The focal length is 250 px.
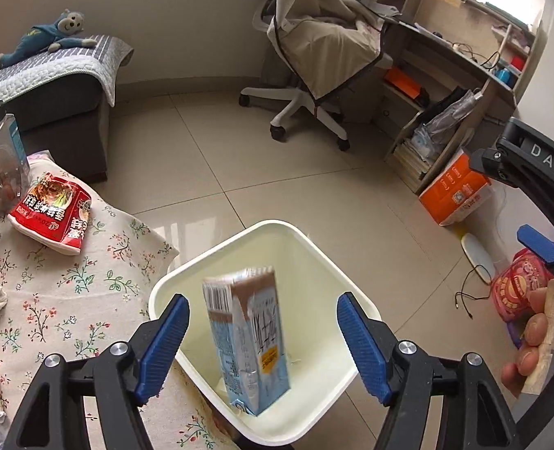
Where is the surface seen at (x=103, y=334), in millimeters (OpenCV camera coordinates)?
(-171, 108, 190)

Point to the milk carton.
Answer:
(246, 340)

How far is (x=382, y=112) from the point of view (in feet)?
4.741

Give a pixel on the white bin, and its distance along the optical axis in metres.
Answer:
[311, 250], 0.334 metres

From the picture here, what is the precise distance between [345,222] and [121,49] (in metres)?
1.036

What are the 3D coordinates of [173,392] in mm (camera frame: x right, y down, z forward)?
(-94, 155, 181)

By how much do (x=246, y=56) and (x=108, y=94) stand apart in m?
0.940

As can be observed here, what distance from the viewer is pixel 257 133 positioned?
3.247 feet

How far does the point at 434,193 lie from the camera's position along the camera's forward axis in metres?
0.980

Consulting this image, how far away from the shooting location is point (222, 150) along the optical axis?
2.800ft

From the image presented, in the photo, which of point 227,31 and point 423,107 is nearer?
point 227,31

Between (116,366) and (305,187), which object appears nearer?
(116,366)

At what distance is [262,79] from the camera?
1250mm

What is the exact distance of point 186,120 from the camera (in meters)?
0.934

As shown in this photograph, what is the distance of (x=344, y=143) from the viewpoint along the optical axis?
108.3cm

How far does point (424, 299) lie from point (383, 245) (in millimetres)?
232

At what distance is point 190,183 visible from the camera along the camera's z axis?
71.5 cm

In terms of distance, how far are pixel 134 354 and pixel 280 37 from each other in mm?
843

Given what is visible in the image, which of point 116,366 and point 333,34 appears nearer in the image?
point 116,366
